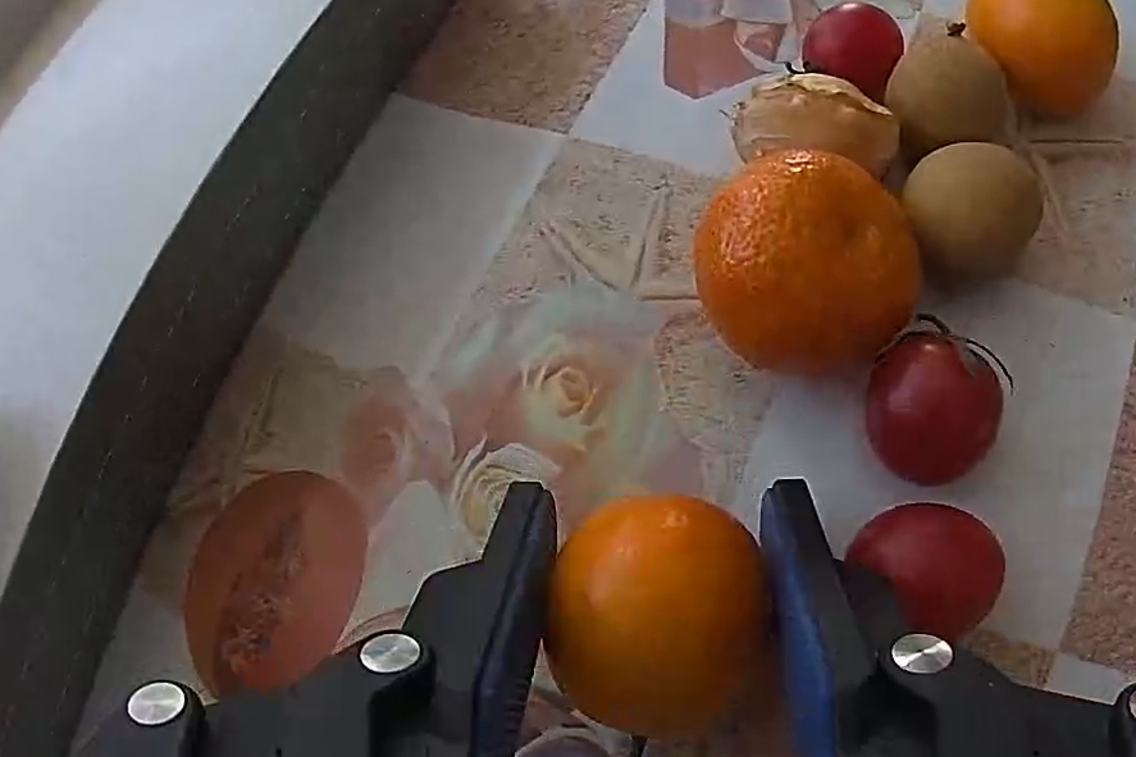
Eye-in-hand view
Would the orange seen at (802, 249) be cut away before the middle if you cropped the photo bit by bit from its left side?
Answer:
no
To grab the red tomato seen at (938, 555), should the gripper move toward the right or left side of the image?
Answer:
right
